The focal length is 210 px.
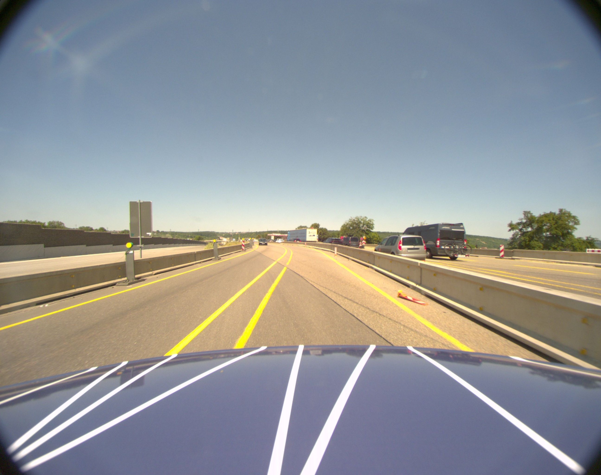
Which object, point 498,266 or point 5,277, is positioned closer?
point 498,266

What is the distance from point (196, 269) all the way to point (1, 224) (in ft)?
120

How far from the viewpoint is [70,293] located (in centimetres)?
594

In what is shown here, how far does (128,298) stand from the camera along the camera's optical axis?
20.4 ft

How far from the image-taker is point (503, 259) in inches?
692

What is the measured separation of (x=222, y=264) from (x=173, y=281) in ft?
16.9

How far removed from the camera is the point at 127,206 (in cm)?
1156

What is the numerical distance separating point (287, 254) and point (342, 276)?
444 inches

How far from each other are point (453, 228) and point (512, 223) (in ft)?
182

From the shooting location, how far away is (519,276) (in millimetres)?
8420

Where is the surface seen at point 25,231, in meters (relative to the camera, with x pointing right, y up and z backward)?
(-39.51, 1.17, -30.14)

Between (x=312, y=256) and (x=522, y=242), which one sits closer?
(x=312, y=256)

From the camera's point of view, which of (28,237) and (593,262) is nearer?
(593,262)

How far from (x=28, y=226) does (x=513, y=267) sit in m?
55.0

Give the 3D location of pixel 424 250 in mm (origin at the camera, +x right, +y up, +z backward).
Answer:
(6214, -561, -10710)

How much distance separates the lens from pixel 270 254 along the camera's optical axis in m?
19.2

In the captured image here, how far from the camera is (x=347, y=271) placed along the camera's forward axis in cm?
994

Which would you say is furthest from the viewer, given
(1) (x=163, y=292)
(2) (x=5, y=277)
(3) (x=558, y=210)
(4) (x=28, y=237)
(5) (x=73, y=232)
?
(3) (x=558, y=210)

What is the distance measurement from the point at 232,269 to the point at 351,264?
6587 millimetres

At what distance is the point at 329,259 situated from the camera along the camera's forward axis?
601 inches

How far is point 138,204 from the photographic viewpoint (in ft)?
37.9

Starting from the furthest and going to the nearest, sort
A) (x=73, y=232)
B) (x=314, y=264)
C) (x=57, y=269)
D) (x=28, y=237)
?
(x=73, y=232)
(x=28, y=237)
(x=57, y=269)
(x=314, y=264)

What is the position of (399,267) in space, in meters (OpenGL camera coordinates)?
(3.13, -0.89, -6.78)
